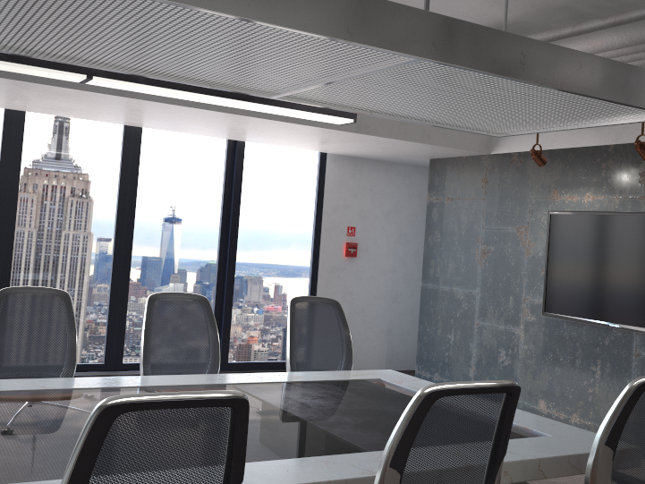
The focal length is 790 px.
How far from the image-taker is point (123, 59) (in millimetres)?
3649

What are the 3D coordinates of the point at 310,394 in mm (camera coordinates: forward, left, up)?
(4136, 60, -788)

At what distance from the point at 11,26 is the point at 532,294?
552 cm

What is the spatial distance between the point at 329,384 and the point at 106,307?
4.28 m

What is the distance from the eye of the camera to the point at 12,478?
2.50 metres

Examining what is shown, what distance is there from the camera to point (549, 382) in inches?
284

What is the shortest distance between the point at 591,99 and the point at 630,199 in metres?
3.07

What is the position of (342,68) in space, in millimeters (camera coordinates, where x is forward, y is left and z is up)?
(3487, -87, 770)

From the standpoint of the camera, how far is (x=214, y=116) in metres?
6.85

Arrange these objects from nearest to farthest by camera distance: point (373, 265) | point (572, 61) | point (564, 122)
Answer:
point (572, 61)
point (564, 122)
point (373, 265)

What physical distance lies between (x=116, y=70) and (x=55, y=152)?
4.28 m

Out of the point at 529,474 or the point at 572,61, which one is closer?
the point at 529,474

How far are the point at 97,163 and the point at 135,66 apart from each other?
4437mm

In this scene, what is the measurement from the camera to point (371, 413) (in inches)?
149

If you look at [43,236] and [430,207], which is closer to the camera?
[43,236]

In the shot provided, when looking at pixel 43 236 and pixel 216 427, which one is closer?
pixel 216 427

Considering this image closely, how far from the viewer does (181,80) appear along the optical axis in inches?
158

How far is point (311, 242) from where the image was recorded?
9226 mm

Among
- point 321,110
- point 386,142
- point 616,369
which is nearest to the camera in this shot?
point 321,110

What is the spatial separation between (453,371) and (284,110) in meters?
3.91

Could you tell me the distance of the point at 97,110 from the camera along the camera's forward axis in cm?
701

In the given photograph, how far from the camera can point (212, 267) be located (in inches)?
342

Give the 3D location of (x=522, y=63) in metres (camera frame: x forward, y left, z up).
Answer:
(3.37, -0.86, 0.77)
